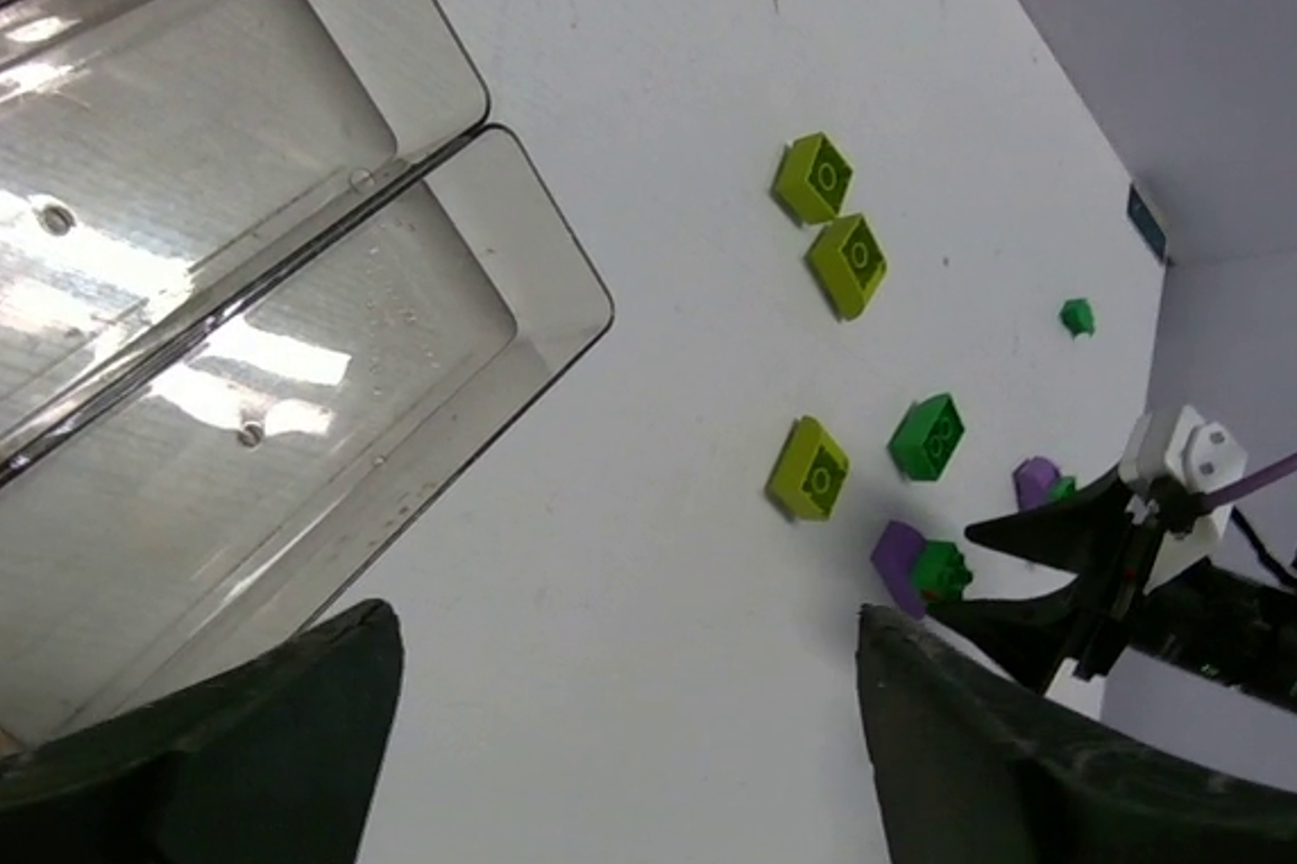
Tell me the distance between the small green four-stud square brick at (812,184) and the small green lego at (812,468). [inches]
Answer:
~5.7 inches.
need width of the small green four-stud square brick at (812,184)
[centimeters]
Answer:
~4.0 centimeters.
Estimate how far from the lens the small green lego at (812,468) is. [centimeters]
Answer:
~47.5 centimeters.
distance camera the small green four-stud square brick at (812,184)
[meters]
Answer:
~0.455 meters.
